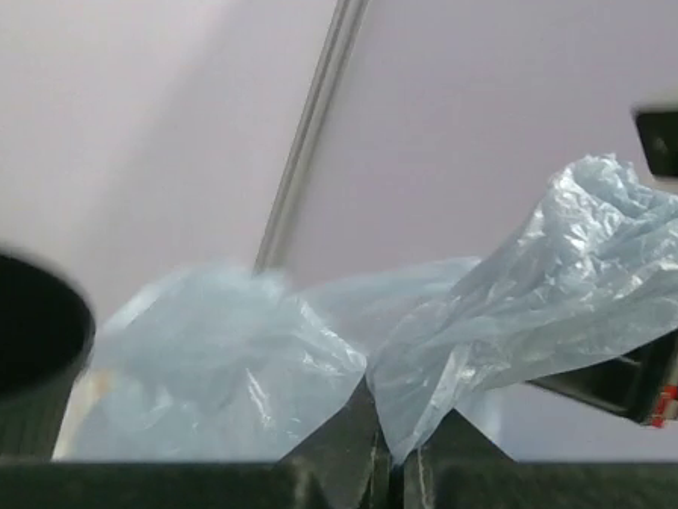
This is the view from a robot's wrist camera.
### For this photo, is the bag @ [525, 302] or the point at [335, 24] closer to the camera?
bag @ [525, 302]

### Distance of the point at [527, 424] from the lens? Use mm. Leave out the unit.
892

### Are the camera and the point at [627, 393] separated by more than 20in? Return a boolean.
False

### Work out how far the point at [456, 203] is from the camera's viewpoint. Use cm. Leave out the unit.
90.2

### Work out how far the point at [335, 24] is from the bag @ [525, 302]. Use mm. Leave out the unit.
908

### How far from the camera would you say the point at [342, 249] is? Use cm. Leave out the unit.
103.4

